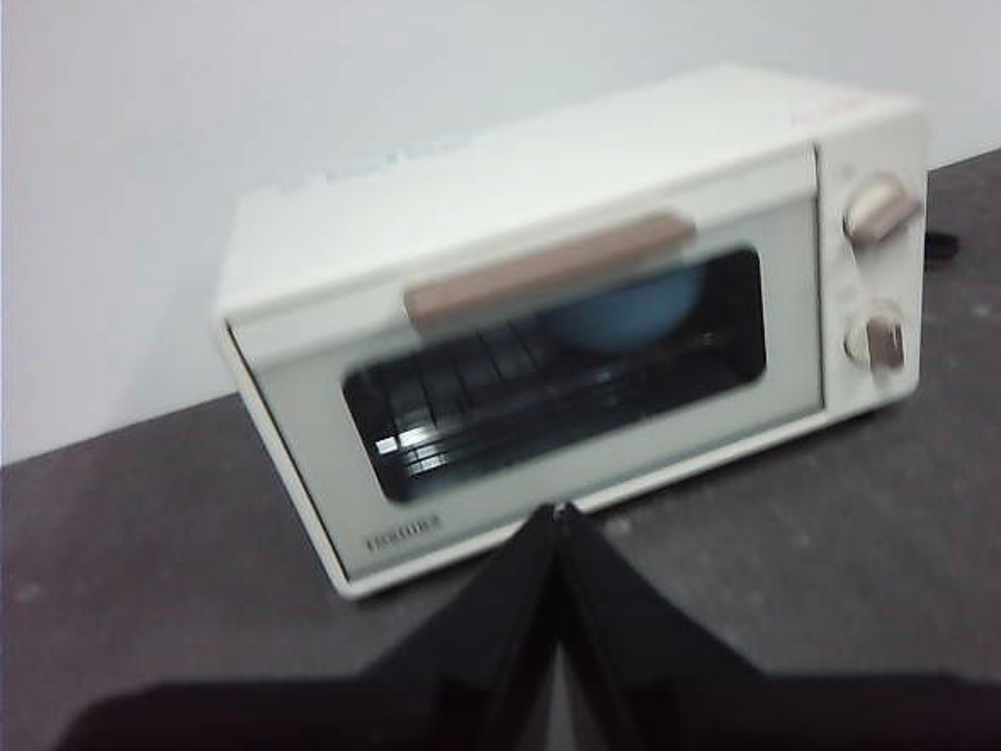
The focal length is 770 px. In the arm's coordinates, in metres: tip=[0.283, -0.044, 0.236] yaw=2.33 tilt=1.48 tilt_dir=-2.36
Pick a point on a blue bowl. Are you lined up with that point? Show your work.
Blue bowl: at (627, 313)
Where the gripper would land if it went straight down: below the picture
Gap right in the picture ≈ 0.023 m
Gap up in the picture ≈ 0.269 m
Picture right, in the arm's axes = (cos(yaw), sin(yaw)) = (cos(2.33), sin(2.33)) = (-0.688, 0.725)
Picture up, in the arm's axes = (-sin(yaw), cos(yaw)) = (-0.725, -0.688)
Move = gap right × picture right + gap up × picture up = 0.023 × (-0.688, 0.725) + 0.269 × (-0.725, -0.688) = (-0.211, -0.168) m
New position = tip + move = (0.283, -0.044) + (-0.211, -0.168) = (0.072, -0.212) m
Length of the move = √((-0.211)² + (-0.168)²) = 0.270 m
Lined up (within 0.02 m)? 0.270 ≥ 0.02, so no
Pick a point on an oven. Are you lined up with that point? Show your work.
Oven: at (578, 304)
Where the gripper would land if it went straight down: below the picture
Gap right in the picture ≈ 0.000 m
Gap up in the picture ≈ 0.258 m
Picture right, in the arm's axes = (cos(yaw), sin(yaw)) = (cos(2.33), sin(2.33)) = (-0.688, 0.725)
Picture up, in the arm's axes = (-sin(yaw), cos(yaw)) = (-0.725, -0.688)
Move = gap right × picture right + gap up × picture up = 0.000 × (-0.688, 0.725) + 0.258 × (-0.725, -0.688) = (-0.187, -0.178) m
New position = tip + move = (0.283, -0.044) + (-0.187, -0.178) = (0.096, -0.222) m
Length of the move = √((-0.187)² + (-0.178)²) = 0.258 m
Lined up (within 0.02 m)? 0.258 ≥ 0.02, so no
